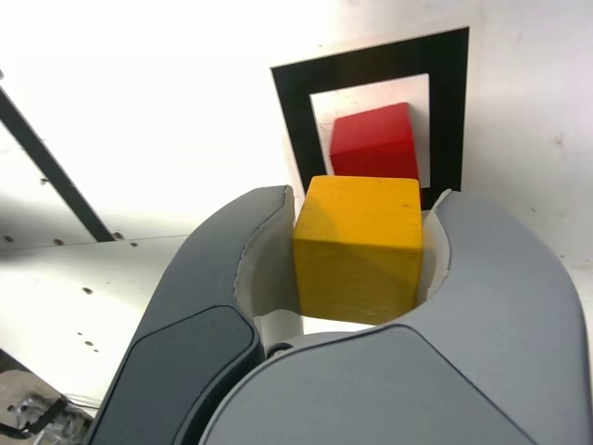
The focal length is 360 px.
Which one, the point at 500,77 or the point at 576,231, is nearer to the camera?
the point at 500,77

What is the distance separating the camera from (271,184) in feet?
0.787

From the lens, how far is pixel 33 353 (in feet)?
1.581

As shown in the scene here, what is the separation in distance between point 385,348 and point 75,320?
0.442m

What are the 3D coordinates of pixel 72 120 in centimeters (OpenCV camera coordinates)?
(-14.2, -6.6, 23.1)

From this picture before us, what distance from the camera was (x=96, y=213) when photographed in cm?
28.5

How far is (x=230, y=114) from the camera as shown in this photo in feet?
0.696

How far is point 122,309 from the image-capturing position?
372mm

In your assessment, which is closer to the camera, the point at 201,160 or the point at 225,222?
the point at 225,222

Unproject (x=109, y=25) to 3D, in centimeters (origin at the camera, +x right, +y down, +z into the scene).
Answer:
(-9.7, -10.4, 18.9)

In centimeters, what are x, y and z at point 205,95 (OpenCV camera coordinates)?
(-5.1, -7.3, 20.7)

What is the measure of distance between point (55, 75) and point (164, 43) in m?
0.076

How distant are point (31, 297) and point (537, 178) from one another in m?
0.472

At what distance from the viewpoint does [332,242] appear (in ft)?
0.338

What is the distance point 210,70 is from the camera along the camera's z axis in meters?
0.197

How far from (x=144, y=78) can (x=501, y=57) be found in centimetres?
18.8

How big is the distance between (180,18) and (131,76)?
48 mm

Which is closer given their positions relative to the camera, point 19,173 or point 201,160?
point 201,160

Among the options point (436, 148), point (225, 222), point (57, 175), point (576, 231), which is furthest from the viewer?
point (57, 175)

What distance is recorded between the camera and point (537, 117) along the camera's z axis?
0.186m

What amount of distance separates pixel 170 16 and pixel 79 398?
2.016 feet

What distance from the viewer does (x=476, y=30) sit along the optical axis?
0.166 m

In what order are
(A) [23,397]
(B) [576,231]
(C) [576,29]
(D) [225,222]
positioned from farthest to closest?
(A) [23,397] > (B) [576,231] > (C) [576,29] > (D) [225,222]
